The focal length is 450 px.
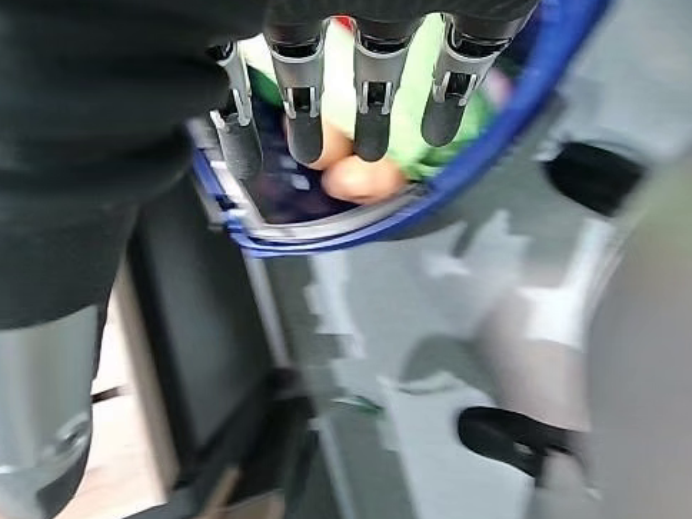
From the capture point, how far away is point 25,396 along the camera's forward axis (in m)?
0.066

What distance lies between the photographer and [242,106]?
0.150 metres

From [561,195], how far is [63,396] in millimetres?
672

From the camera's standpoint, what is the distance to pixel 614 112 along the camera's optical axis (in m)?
0.610

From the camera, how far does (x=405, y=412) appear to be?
2.508 ft

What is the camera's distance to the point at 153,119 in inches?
2.14

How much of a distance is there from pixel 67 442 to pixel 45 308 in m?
0.030

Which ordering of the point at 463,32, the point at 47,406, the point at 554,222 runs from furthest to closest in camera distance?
1. the point at 554,222
2. the point at 463,32
3. the point at 47,406

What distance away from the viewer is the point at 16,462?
2.81 inches

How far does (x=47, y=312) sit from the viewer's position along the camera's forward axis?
0.197 ft

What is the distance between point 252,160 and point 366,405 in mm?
677

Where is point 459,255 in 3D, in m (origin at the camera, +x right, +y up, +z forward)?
(0.171, 0.007, 0.698)

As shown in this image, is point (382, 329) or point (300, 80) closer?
point (300, 80)

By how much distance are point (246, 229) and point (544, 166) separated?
1.446 feet

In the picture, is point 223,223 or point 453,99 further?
point 223,223

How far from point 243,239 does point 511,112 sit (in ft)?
0.800

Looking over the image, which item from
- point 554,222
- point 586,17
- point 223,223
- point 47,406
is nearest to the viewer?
point 47,406

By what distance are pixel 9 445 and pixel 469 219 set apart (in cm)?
66.5

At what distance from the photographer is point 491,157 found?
329mm

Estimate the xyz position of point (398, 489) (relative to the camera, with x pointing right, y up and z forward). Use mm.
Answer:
(87, -393, 786)

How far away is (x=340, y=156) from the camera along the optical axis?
0.521 meters

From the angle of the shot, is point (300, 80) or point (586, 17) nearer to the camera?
point (300, 80)

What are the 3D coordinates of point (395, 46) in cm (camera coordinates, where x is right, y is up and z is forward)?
(1.5, 6.8, 14.7)
